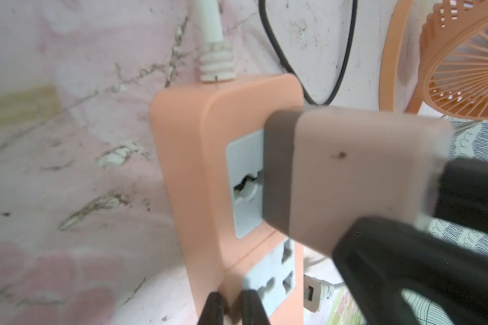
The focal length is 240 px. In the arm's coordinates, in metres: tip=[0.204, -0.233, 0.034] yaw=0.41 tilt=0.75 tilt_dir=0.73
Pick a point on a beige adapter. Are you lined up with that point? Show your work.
Beige adapter: at (353, 174)
Spot straight below the gripper: (195, 270)
Error right in the picture ≈ 0.010 m
Error up in the picture ≈ 0.056 m
Picture right, in the arm's axes = (cos(yaw), sin(yaw)) = (cos(0.41), sin(0.41)) = (0.917, 0.399)
Picture up, in the arm's axes = (-sin(yaw), cos(yaw)) = (-0.399, 0.917)
Move = error right * picture right + error up * picture up = 0.010 * (0.917, 0.399) + 0.056 * (-0.399, 0.917) = (-0.013, 0.055) m
Target = tip + move = (0.204, -0.233) + (-0.013, 0.055) = (0.191, -0.178) m
Length of the move = sqrt((-0.013)^2 + 0.055^2) = 0.057 m
Lined up (within 0.02 m)? 0.057 >= 0.02, so no
